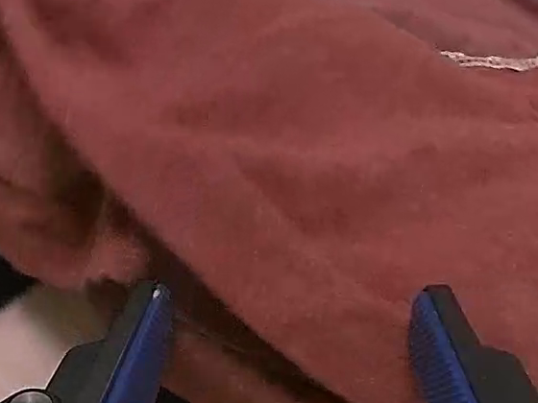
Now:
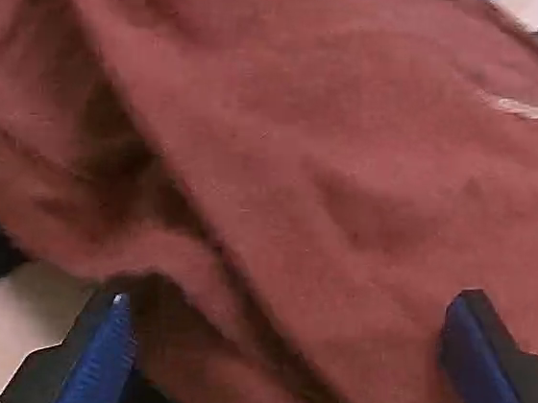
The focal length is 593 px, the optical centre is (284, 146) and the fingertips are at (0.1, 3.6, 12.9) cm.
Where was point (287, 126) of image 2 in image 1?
[228, 130]
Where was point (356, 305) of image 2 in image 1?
[315, 291]
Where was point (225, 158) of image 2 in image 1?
[166, 172]
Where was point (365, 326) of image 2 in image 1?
[326, 310]
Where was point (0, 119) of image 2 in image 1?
out of view
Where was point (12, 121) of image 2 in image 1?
out of view
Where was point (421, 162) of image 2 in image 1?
[377, 138]
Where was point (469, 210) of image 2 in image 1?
[427, 175]
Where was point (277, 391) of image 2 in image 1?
[252, 377]
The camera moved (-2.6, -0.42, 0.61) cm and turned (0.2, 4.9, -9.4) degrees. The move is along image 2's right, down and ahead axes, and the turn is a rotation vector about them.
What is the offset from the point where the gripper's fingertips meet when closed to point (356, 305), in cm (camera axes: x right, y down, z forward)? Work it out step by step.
Same point in image 1: (315, 291)
Lens distortion: small
With the camera's turn undone = (315, 291) rotated by (-0.2, -4.9, 9.4) degrees = (240, 292)
Shift in x = 240 - 356 = -116 px
Pixels from centre = 240 - 284 = -44 px
Depth = (focal length · move right - pixels from centre · move ahead) / shift = (593 · (-2.6) - (-44) · 0.61) / (-116) = (-1541.8 - (-26.84)) / (-116) = -1514.96 / (-116) = 13.1 cm
Right of the camera = (x - centre x) · depth / focal length = (356 - 284) · 13.1 / 593 = 1.6 cm
Down from the camera = (y - centre y) · depth / focal length = (305 - 146) · 13.1 / 593 = 3.5 cm
From the fingertips = (right, down, depth) - fingertips = (1.6, 3.5, 13.1) - (0.1, 3.6, 12.9) = (1.5, -0.1, 0.2) cm
Between the fingers? yes
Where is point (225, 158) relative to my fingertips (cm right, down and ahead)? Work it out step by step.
Same point in image 1: (166, 172)
Lens distortion: small
With the camera's turn undone = (166, 172) rotated by (-0.2, -4.9, 9.4) degrees = (110, 150)
Shift in x = 110 - 225 = -115 px
Pixels from centre = 110 - 284 = -174 px
Depth = (focal length · move right - pixels from centre · move ahead) / shift = (593 · (-2.6) - (-174) · 0.61) / (-115) = (-1541.8 - (-106.14)) / (-115) = -1435.66 / (-115) = 12.5 cm
Right of the camera = (x - centre x) · depth / focal length = (225 - 284) · 12.5 / 593 = -1.2 cm
Down from the camera = (y - centre y) · depth / focal length = (158 - 146) · 12.5 / 593 = 0.3 cm
From the fingertips = (right, down, depth) - fingertips = (-1.2, 0.3, 12.5) - (0.1, 3.6, 12.9) = (-1.3, -3.3, -0.4) cm
Between the fingers? no
